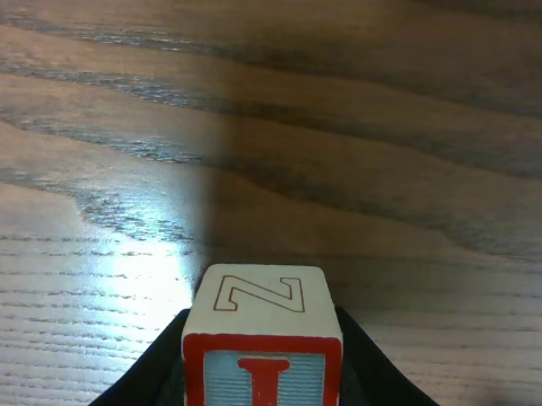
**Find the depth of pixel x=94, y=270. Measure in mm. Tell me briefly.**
Estimated at 96 mm.

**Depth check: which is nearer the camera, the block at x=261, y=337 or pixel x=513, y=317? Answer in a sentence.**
The block at x=261, y=337 is nearer the lens.

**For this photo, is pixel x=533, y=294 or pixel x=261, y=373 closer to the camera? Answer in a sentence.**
Pixel x=261, y=373 is nearer.

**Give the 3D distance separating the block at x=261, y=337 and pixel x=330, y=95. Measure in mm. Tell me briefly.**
Around 53 mm, point to point.

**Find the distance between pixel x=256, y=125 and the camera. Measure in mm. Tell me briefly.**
Roughly 85 mm from the viewpoint.

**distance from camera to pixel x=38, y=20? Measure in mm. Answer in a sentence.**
Its depth is about 78 mm.

